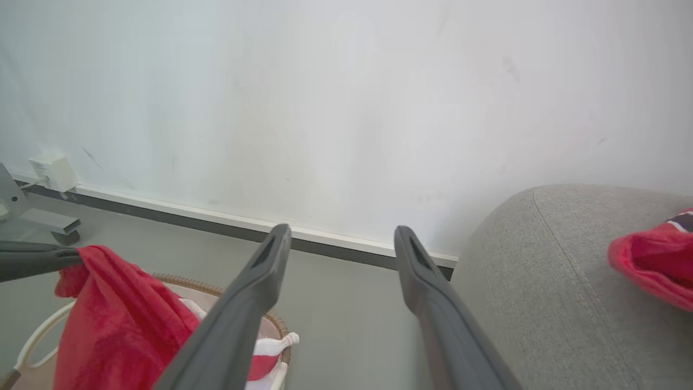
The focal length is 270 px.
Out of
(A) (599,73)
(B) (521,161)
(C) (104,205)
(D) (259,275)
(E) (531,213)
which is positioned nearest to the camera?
(D) (259,275)

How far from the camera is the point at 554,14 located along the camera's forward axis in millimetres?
304

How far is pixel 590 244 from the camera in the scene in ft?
0.689

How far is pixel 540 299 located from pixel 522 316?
20mm

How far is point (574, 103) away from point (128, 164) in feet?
2.945

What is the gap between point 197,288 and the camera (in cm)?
38.4

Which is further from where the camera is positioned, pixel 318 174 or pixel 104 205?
pixel 104 205

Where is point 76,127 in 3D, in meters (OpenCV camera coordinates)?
(-0.645, -0.214, 0.602)

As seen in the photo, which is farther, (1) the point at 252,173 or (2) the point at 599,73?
(1) the point at 252,173

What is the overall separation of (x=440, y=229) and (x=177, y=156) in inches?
23.16

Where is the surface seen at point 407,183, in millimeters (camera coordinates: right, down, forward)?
(117, -59, 487)

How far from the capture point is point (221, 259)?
2.047 feet

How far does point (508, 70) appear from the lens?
0.351 metres

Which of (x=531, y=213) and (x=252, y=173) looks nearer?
(x=531, y=213)

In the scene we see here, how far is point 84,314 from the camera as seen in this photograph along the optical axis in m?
0.222

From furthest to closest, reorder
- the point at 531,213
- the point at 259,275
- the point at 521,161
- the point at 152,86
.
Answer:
the point at 152,86 → the point at 521,161 → the point at 531,213 → the point at 259,275

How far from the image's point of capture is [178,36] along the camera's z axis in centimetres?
43.1

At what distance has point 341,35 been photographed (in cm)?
37.7

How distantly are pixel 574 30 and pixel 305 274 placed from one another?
1.977 feet

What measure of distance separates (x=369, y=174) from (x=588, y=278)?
1.170 feet

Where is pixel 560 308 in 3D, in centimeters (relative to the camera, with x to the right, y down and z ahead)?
(16.3, 7.0, 19.1)

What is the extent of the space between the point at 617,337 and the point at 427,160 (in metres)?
0.345

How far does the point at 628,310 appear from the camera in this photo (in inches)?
6.32
